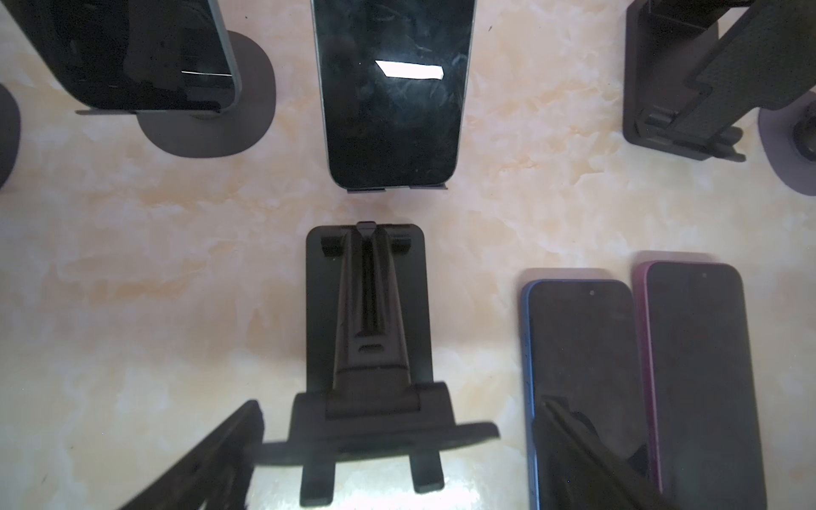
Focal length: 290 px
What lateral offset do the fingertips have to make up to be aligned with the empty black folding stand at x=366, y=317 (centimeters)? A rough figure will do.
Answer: Left 1 centimeter.
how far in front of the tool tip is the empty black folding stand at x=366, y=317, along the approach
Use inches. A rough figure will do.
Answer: About 1 inch.
